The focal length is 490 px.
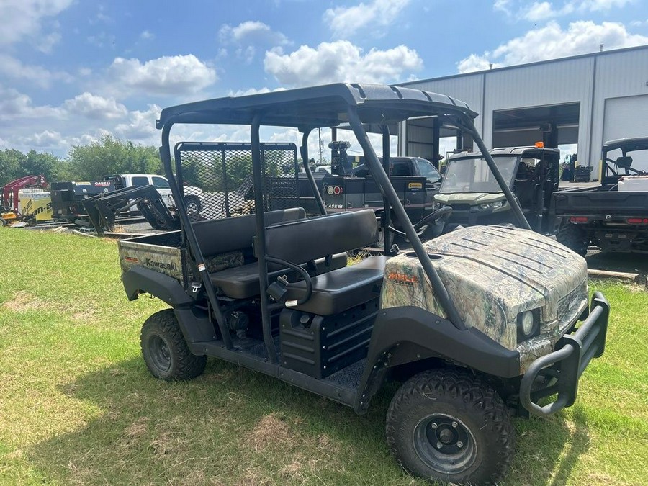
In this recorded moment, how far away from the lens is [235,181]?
365cm

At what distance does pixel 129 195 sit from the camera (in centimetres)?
1212

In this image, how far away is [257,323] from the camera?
11.5 feet

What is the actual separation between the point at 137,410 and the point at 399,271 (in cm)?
214

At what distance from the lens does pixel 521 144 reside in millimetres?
32500

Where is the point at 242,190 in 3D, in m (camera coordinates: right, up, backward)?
(-0.61, 0.39, -3.65)

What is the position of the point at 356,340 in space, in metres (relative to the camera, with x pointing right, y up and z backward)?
(0.20, -0.60, -3.04)

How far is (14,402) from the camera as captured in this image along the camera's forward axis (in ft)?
11.6

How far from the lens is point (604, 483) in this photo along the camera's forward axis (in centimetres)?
243

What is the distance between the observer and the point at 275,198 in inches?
154

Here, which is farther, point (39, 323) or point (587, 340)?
point (39, 323)

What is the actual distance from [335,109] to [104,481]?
240 centimetres

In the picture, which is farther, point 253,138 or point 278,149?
point 278,149

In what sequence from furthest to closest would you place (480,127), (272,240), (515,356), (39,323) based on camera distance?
1. (480,127)
2. (39,323)
3. (272,240)
4. (515,356)

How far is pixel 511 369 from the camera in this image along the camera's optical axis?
2068 millimetres

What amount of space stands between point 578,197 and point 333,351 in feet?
17.6

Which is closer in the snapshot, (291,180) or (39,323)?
(291,180)

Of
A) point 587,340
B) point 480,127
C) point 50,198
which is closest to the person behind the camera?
point 587,340

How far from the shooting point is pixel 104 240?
465 inches

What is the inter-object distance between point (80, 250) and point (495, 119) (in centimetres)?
2312

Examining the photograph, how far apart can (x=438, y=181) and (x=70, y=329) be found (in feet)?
28.2

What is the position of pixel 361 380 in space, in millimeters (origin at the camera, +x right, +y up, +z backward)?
(196, -713, -2543)

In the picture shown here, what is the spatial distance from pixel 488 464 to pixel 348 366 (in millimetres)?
984
